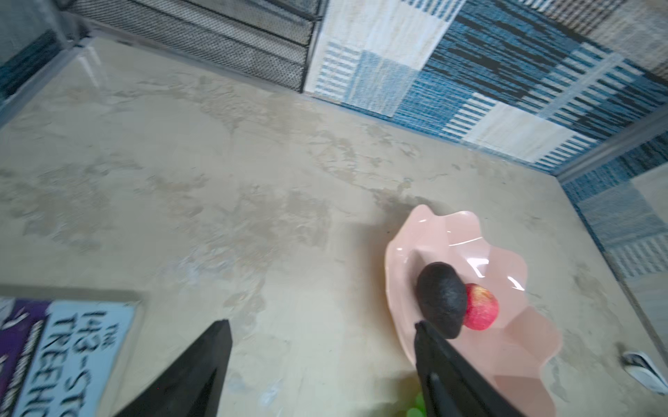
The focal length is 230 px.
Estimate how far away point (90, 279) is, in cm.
24.1
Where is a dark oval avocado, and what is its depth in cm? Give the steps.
Position in the image: (439, 288)
Opposite edges: (422, 313), (464, 285)
Size in pixels = sqrt((464 - 422)^2 + (313 - 285)^2) = 50 px
Real size: about 6.3 cm
Distance from the camera = focal length * real size / size in pixels = 230 * 6.3 / 50 = 29.0 cm
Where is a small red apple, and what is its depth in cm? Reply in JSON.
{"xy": [481, 315], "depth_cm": 30.8}
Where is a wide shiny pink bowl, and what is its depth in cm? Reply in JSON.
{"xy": [509, 351], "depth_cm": 31.2}
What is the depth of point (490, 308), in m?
0.308
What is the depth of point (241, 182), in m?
0.349
